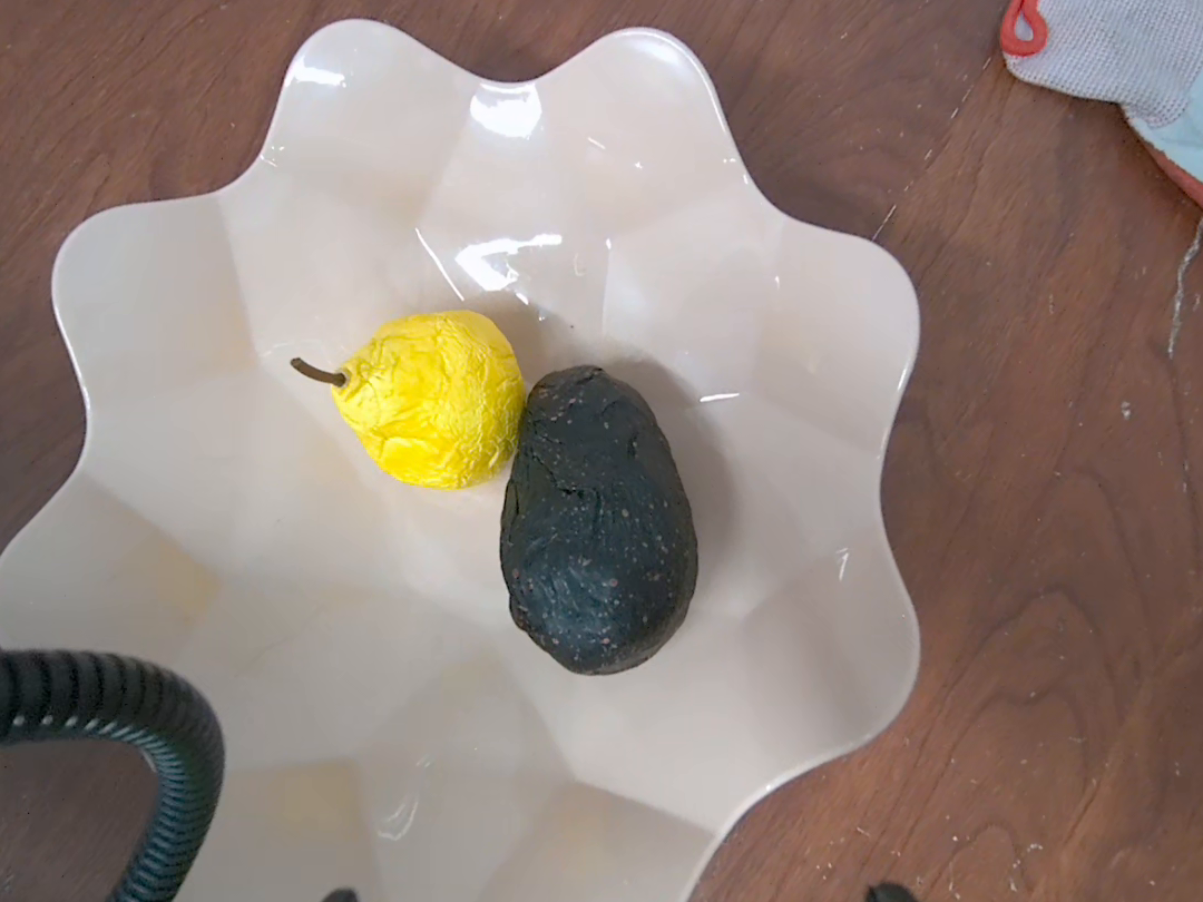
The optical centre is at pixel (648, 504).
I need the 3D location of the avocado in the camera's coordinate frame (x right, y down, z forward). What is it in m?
(-0.005, 0.005, 0.201)

